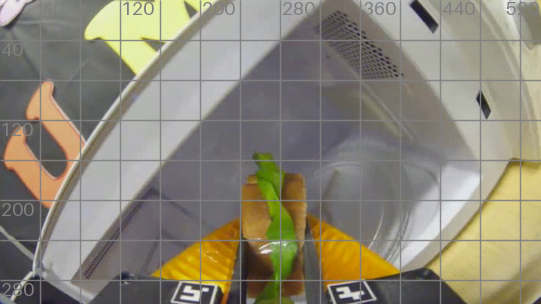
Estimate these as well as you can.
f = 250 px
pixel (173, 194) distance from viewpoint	0.421 metres
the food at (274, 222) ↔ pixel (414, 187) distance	0.154 metres
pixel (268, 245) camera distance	0.117 metres
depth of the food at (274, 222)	0.119 metres
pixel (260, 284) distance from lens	0.112 metres
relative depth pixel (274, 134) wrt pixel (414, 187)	0.222 metres
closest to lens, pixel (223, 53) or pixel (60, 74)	Pixel (223, 53)
